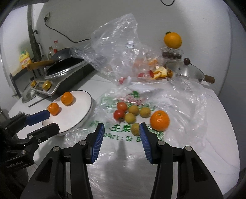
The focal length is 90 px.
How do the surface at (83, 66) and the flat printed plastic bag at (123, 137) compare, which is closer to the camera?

the flat printed plastic bag at (123, 137)

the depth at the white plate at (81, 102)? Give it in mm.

287 millimetres

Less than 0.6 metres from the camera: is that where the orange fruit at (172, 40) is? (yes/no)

yes

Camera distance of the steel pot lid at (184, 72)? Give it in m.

0.271 metres

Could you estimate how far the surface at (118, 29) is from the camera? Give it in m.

0.269 metres

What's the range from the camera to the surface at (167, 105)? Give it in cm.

22.6 centimetres

